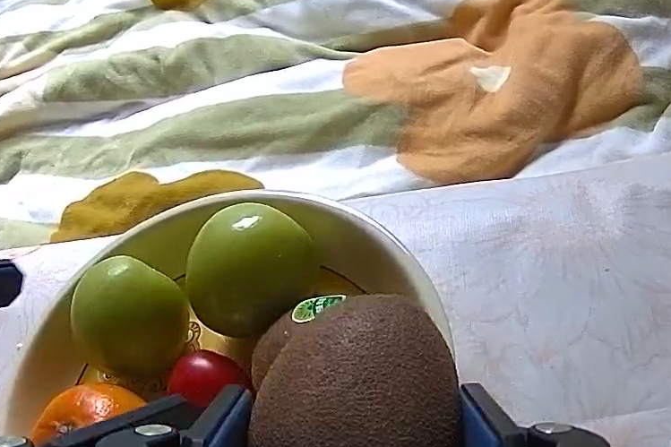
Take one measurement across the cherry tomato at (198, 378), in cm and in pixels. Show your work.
Actual size ≈ 2.9 cm
Edge pixels: (169, 392), (236, 362)
Size in the image = √((236 − 169)² + (392 − 362)²) = 73 px
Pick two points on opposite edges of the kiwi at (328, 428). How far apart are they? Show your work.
Actual size ≈ 4.0 cm
Edge pixels: (250, 422), (459, 440)
Size in the image = √((459 − 250)² + (440 − 422)²) = 210 px
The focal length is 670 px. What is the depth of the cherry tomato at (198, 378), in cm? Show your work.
Distance = focal length × actual size / size in the image = 670 × 2.9 / 73 = 26.6 cm
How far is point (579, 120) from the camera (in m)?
0.564
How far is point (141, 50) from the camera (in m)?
0.795
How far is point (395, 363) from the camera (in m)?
0.124
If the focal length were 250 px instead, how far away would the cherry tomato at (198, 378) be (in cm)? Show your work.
Distance = focal length × actual size / size in the image = 250 × 2.9 / 73 = 9.9 cm
